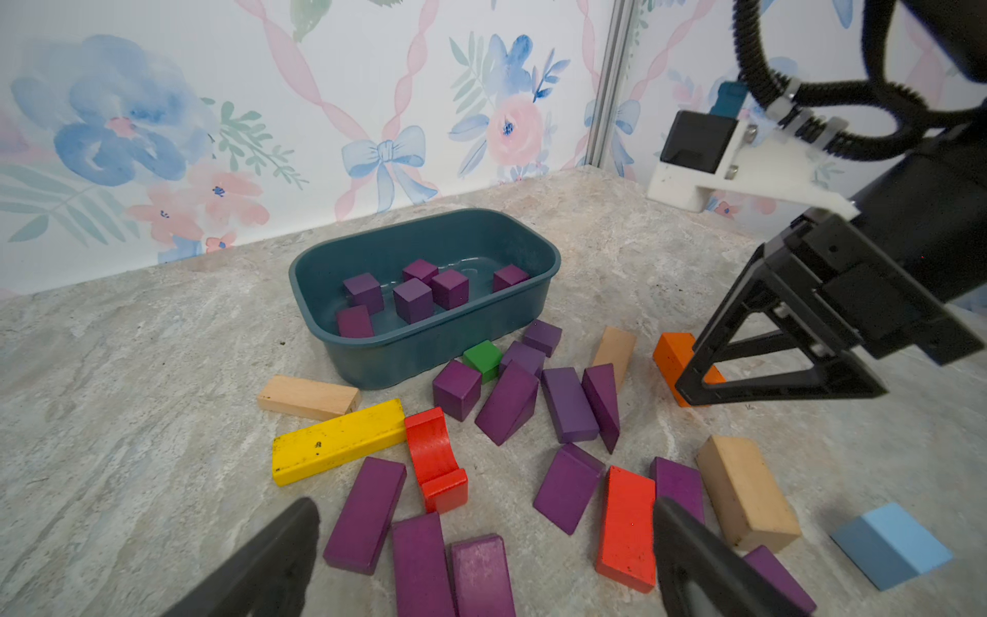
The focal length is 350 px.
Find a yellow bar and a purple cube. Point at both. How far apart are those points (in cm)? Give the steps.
Yellow bar: pixel (324, 446), depth: about 24.1 cm
Purple cube: pixel (365, 292), depth: about 35.0 cm
Gap across the image: about 10.7 cm
Depth gap = 35.0 - 24.1 = 10.9 cm
Straight-line distance = sqrt(gap across the image^2 + depth gap^2) = sqrt(10.7^2 + 10.9^2) = 15.3 cm
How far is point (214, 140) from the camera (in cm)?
43.2
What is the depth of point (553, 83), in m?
0.679
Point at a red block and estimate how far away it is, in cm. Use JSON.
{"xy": [443, 481], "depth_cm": 21.4}
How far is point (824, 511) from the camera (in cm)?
23.5
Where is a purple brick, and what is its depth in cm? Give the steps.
Position in the image: (354, 545)
Edges: (343, 507), (390, 523)
Size in pixels = sqrt((390 - 343)^2 + (523 - 507)^2) = 50 px
Real size: about 3.1 cm
Distance = focal length * real size / size in pixels = 350 * 3.1 / 50 = 21.7 cm
